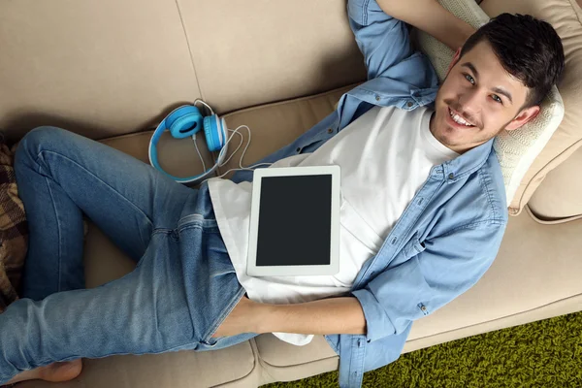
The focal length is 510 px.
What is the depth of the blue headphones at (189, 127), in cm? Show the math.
Opposite edges: (210, 106), (154, 168)
Physical size ≈ 23.9 cm
Size in pixels = √((210 − 154)² + (168 − 106)²) = 84 px
Distance = focal length × physical size ÷ size in pixels = 510 × 23.9 ÷ 84 = 145.1 cm
